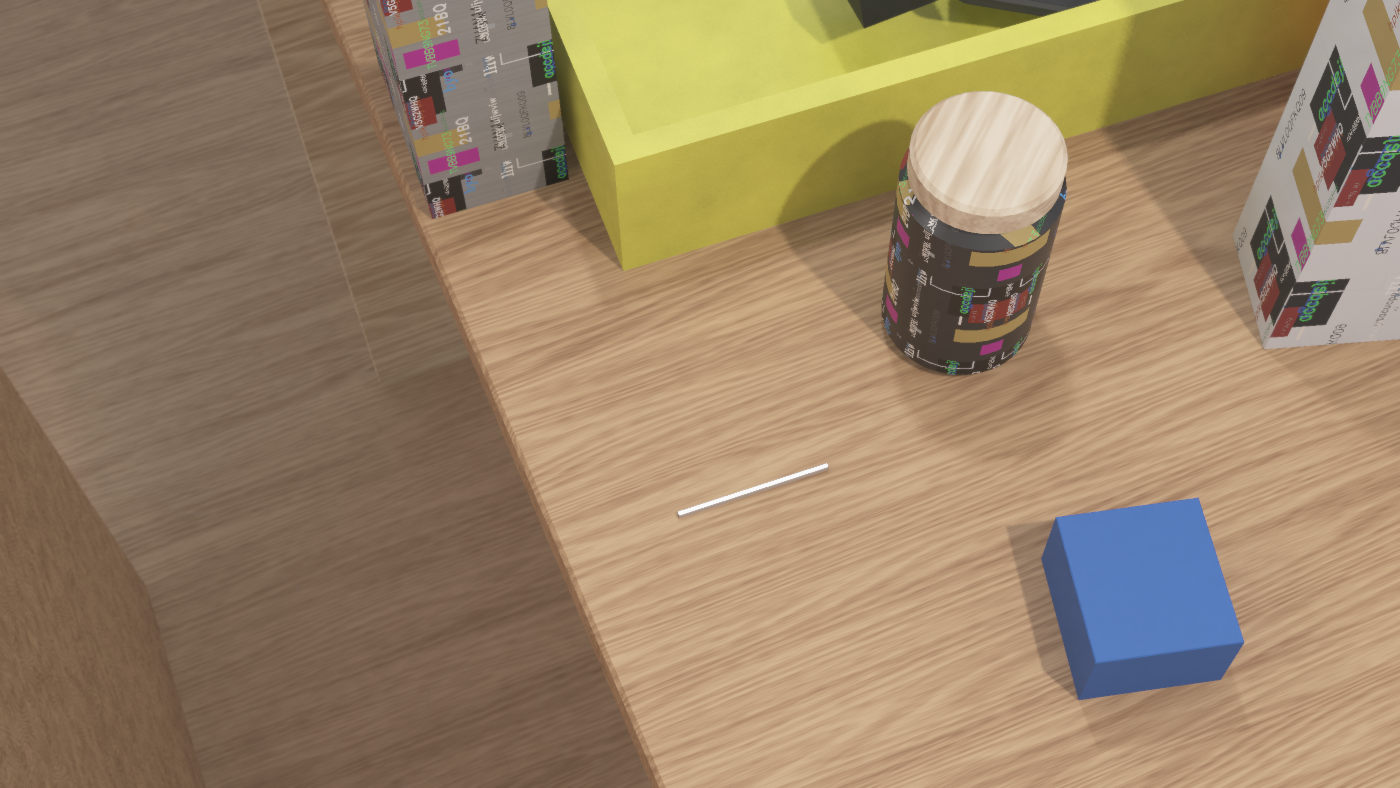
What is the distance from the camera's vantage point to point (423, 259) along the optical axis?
171.7cm

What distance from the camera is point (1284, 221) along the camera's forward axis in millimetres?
733

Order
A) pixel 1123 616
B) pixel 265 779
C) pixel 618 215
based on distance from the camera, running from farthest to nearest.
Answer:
pixel 265 779, pixel 618 215, pixel 1123 616

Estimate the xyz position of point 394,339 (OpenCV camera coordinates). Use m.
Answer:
(-0.302, -0.054, 1.805)

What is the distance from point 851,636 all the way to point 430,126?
0.270 metres

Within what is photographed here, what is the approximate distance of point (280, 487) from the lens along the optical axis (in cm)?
180.9

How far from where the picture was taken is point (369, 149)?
5.114ft

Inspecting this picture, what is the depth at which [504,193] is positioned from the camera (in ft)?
2.654

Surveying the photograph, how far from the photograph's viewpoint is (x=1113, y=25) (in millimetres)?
766

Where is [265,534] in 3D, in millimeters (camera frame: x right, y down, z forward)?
(-424, 137, 1783)

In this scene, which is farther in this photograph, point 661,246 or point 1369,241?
point 661,246

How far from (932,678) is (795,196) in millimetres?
220

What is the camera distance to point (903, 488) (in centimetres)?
73.8

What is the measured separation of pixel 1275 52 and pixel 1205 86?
3.4 cm

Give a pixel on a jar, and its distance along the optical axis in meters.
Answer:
(973,231), 0.675 meters

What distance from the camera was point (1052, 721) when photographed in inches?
27.07

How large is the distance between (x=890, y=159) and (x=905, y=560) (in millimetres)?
181

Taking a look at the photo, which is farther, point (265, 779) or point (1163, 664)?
point (265, 779)
